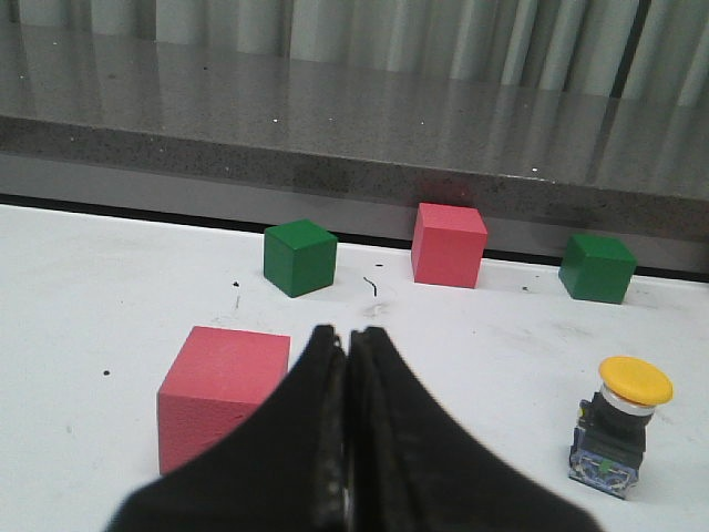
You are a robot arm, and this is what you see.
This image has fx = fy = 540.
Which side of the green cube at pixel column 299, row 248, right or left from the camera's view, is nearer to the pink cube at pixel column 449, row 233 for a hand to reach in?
right
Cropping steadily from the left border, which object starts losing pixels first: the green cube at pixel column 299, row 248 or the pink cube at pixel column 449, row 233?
the green cube
